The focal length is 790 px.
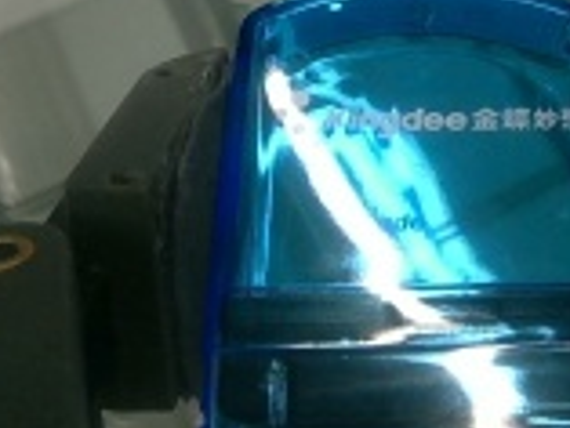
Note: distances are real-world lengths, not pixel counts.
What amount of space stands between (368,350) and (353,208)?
0.050ft

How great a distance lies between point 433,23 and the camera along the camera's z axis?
90mm

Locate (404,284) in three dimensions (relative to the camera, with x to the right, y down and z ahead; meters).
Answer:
(0.013, 0.007, 0.084)

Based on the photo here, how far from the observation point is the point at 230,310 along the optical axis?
8.5cm

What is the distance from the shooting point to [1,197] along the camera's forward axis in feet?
0.610

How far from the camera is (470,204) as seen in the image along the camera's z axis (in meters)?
0.085

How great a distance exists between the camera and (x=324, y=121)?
3.53 inches

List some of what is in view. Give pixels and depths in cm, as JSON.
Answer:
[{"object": "small blue translucent case", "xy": [444, 237], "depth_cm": 8.4}]

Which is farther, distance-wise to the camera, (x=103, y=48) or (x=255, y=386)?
(x=103, y=48)

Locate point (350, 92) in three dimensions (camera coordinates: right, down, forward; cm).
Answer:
(0.8, -1.4, 9.0)

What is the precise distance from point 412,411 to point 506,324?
0.043 ft

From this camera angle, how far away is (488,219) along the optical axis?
3.32 inches

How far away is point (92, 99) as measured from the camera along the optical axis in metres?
0.191

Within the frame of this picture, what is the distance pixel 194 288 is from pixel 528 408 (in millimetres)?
35

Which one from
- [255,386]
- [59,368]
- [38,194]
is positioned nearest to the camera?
[59,368]

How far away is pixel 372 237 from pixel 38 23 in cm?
14.2

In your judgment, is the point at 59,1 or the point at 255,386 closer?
the point at 255,386

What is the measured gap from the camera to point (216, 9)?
0.639ft
